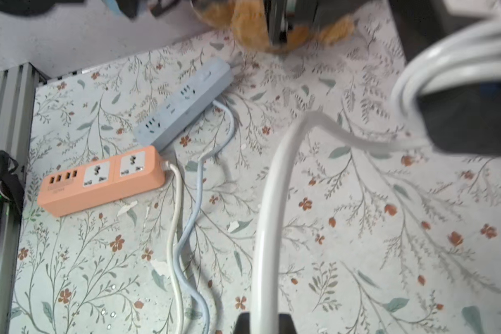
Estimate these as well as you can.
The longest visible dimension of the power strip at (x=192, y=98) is 173 millimeters.
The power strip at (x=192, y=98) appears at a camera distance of 422 millimeters.
